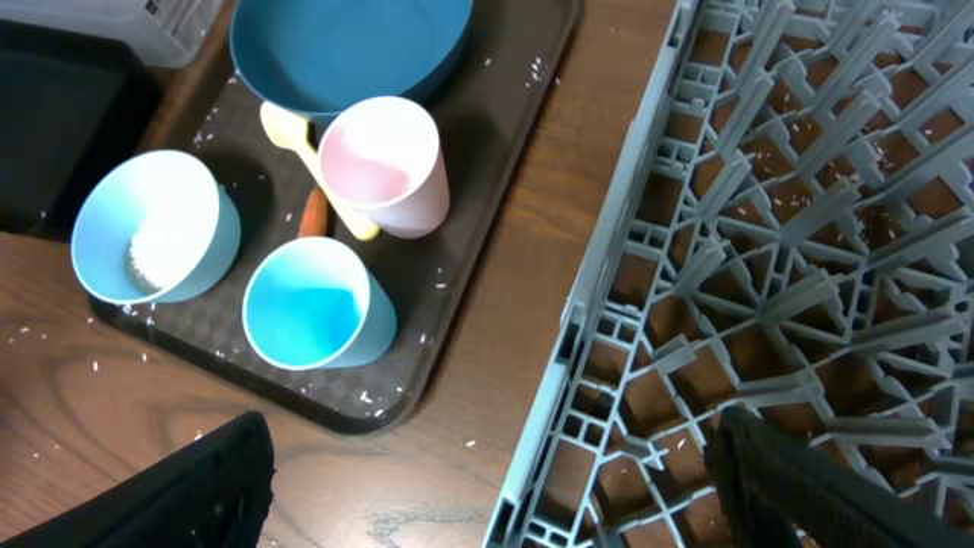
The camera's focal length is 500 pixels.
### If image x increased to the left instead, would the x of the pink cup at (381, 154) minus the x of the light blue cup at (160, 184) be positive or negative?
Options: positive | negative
negative

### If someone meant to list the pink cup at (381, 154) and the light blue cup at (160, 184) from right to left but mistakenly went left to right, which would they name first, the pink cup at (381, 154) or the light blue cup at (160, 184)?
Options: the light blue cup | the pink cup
the light blue cup

